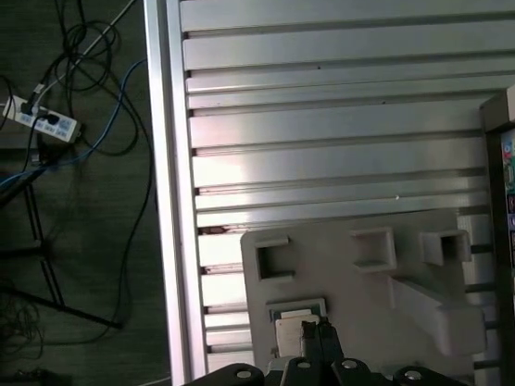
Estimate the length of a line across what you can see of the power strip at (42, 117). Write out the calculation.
Physical size: about 7.8 cm
Endpoints: (37, 131), (46, 108)
Apparent size = sqrt((46 - 37)^2 + (131 - 108)^2) = 25 px
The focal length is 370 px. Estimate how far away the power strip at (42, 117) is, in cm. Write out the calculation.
Depth = focal length * physical size / apparent size = 370 * 7.8 / 25 = 115.4 cm
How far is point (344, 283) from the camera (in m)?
0.363
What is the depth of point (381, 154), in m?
0.371
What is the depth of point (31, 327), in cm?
118.9
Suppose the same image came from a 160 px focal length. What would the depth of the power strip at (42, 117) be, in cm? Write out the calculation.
Depth = focal length * physical size / apparent size = 160 * 7.8 / 25 = 49.9 cm
